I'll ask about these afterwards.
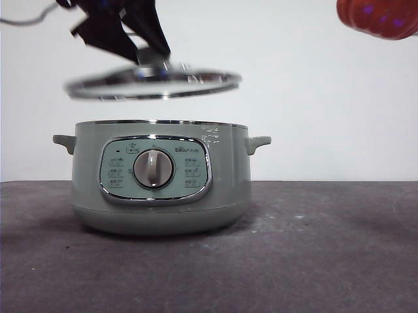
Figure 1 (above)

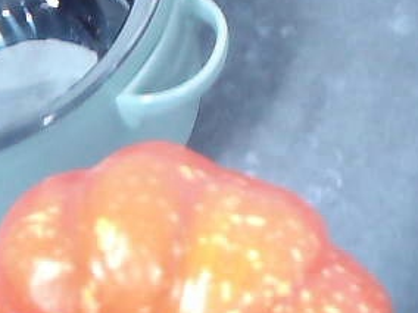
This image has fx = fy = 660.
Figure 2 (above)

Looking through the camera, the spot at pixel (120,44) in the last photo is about thirteen inches away.
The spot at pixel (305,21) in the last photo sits nineteen inches from the camera.
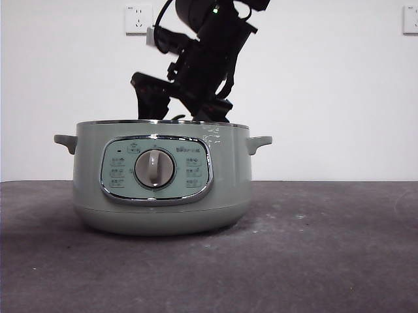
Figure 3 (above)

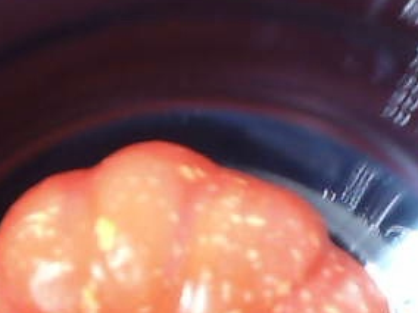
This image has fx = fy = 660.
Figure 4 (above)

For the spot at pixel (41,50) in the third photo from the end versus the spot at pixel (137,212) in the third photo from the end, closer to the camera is the spot at pixel (137,212) in the third photo from the end.
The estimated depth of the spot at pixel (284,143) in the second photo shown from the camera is seventeen inches.
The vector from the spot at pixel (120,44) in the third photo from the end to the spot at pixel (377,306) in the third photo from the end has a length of nine inches.
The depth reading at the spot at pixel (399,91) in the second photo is eighteen inches.
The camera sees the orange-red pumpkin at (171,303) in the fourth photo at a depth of four inches.
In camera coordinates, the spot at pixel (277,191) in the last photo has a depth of five inches.
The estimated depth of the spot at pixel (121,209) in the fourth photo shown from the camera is four inches.
